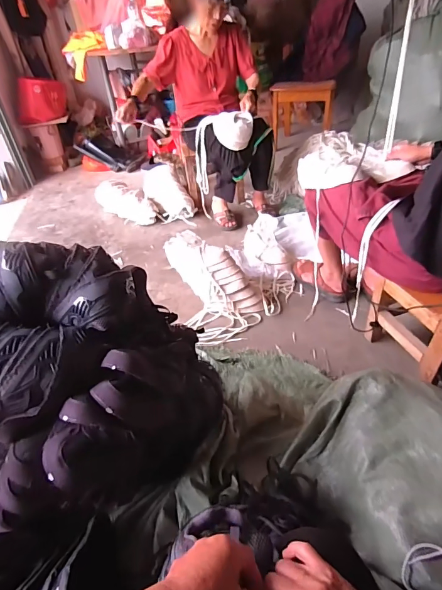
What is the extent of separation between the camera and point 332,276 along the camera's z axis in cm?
140.4

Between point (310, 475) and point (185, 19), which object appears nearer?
point (310, 475)

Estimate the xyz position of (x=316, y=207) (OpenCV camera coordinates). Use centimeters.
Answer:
(31.0, -28.8, 122.1)

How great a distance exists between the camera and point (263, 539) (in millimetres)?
439

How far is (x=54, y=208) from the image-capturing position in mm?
2505

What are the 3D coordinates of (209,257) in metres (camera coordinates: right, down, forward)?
(-0.043, -0.142, 1.387)

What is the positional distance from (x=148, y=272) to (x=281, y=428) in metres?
0.988

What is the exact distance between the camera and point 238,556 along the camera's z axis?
0.379 meters

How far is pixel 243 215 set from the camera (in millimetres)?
2059

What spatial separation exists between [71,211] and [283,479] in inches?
85.95

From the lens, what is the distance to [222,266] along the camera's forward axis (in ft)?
4.486

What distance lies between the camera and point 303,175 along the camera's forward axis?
123.8 centimetres

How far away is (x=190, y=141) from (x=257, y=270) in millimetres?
901

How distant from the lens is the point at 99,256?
69.2 cm

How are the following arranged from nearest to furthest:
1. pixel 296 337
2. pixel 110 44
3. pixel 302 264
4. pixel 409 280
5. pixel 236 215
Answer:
pixel 409 280
pixel 296 337
pixel 302 264
pixel 236 215
pixel 110 44

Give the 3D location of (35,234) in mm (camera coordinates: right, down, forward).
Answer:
(-1066, -349, 2128)

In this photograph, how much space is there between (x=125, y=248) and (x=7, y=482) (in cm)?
145.3

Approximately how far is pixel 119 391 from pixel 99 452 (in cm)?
12.2

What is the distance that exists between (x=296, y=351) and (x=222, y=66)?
59.53 inches

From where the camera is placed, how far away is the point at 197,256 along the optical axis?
1.391 metres

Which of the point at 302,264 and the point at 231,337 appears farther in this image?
the point at 302,264

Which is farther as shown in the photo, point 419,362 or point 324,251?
point 324,251

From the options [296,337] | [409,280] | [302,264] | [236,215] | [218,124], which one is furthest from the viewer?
[236,215]
